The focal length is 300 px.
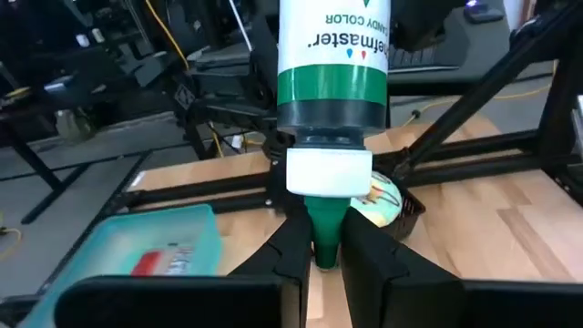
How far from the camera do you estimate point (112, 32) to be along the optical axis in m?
2.98

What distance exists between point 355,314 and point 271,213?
0.40 metres

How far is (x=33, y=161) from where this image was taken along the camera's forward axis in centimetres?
229.2

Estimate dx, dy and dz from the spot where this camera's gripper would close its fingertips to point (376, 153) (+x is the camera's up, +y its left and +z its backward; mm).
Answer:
(44, -139, -425)

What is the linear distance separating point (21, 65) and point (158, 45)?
4.971ft

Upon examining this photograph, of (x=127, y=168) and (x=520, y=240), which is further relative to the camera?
(x=127, y=168)

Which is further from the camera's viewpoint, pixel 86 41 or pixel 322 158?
pixel 86 41

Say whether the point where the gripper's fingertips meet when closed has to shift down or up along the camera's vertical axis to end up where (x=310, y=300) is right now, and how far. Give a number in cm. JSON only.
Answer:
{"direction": "down", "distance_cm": 13.8}

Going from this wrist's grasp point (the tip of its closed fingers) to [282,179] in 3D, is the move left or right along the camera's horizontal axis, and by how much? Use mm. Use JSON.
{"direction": "left", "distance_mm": 29}

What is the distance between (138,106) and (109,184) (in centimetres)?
133.2

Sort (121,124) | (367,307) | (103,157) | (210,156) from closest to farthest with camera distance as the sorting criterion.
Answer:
(367,307) < (210,156) < (103,157) < (121,124)

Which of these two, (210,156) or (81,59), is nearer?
(81,59)

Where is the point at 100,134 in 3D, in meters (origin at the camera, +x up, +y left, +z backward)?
(0.370, 2.195, -3.313)

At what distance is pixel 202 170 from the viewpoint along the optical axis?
2.020 feet

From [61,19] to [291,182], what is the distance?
392.8 centimetres

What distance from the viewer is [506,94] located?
2.07m

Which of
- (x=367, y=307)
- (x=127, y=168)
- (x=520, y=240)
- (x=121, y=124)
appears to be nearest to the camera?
(x=367, y=307)

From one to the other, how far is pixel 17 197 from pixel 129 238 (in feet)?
9.68

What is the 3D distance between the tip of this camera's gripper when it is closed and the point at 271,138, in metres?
0.32

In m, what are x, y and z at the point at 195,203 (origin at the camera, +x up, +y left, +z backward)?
(-0.064, 0.174, -0.517)

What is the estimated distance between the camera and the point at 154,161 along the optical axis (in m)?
2.53

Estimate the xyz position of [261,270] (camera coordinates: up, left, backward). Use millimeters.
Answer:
(-21, 7, -61)

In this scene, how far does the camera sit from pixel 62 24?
2924 millimetres

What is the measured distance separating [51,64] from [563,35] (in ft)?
13.44

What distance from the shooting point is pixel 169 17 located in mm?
2495

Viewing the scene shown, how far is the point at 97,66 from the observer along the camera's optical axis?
1737 millimetres

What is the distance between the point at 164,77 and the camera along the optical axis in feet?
5.79
